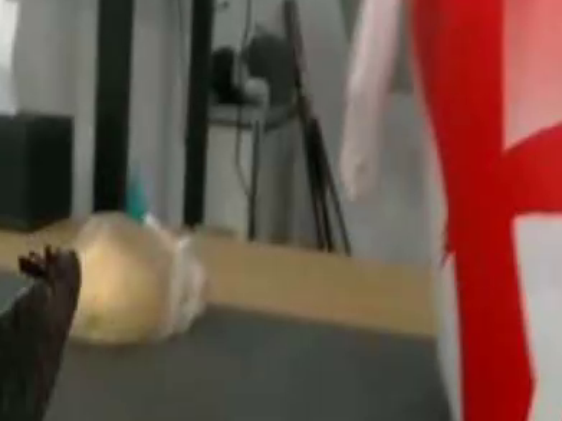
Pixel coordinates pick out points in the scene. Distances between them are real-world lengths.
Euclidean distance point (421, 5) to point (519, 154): 7.8cm.
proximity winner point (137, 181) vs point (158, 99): Point (137, 181).
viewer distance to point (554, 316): 24.3cm.
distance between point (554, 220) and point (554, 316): 2.6cm.
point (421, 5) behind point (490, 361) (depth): 4.0cm.
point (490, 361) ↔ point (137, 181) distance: 100.5cm.
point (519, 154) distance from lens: 25.4cm.
